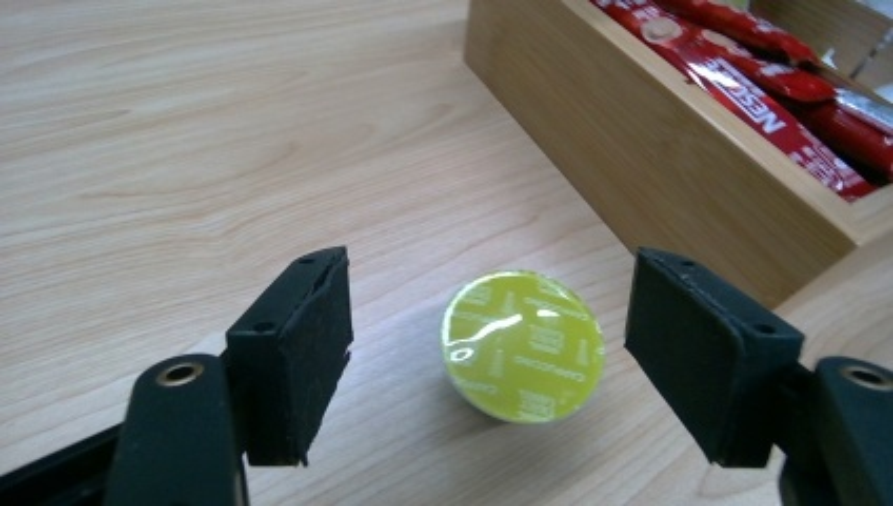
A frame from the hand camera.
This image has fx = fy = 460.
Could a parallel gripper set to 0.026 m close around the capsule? No.
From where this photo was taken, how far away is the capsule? 0.144 m.
